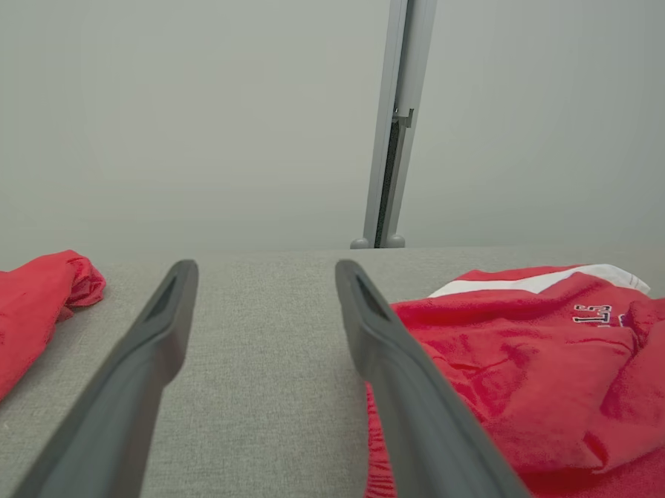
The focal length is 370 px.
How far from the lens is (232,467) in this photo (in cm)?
19.7

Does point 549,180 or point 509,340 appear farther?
point 549,180

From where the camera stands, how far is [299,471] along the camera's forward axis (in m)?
0.201

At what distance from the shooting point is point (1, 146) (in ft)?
1.773

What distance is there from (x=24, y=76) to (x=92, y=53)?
11.9 centimetres

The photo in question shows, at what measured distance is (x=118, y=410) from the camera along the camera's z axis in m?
0.056

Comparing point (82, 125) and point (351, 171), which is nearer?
point (82, 125)

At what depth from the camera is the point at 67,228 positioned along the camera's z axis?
63.0 centimetres

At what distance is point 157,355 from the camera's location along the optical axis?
6.9cm

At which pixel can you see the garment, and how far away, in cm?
[553, 374], 20.1 cm

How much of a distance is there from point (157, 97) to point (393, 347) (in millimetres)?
652

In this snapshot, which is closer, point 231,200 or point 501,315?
point 501,315

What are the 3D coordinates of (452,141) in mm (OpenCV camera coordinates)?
(232, -211, 752)

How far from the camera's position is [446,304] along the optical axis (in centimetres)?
28.4

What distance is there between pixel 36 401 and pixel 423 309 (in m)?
0.277

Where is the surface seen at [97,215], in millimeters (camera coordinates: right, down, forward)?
(-446, -64, 635)

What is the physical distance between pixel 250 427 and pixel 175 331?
0.564 feet

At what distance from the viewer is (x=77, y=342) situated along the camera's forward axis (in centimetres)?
27.0
